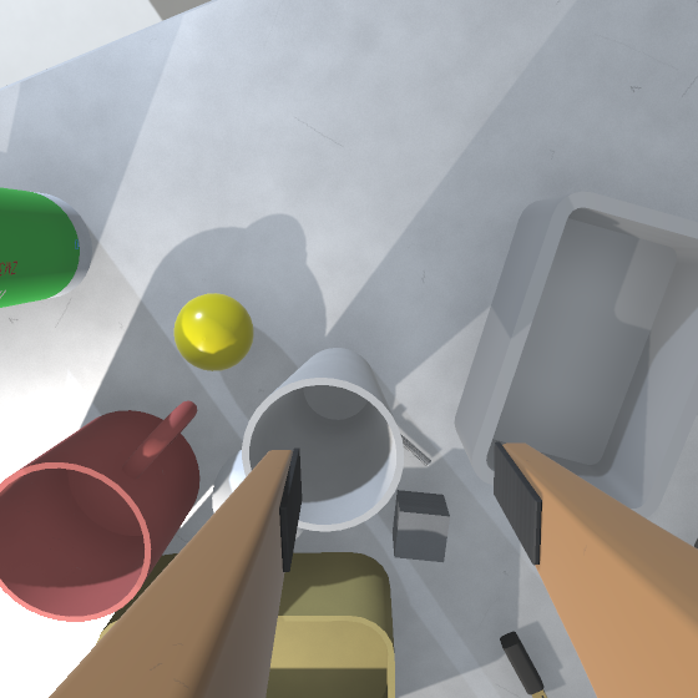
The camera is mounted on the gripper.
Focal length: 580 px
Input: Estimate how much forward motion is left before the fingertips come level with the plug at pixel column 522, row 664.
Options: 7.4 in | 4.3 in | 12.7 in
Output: 7.4 in
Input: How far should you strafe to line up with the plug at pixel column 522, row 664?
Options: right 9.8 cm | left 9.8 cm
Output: right 9.8 cm
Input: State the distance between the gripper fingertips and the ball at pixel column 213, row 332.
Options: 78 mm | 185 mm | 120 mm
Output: 185 mm
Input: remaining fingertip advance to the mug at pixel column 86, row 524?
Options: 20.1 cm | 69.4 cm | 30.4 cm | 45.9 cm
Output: 20.1 cm
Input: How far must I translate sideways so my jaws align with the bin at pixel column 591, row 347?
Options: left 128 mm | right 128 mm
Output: right 128 mm
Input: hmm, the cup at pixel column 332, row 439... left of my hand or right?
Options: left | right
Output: left
